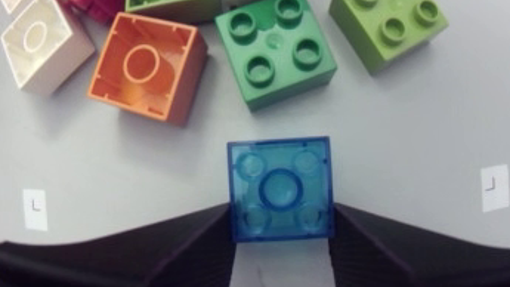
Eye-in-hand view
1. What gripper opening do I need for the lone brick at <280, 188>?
3.1 cm
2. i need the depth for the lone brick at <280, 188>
9.9 cm
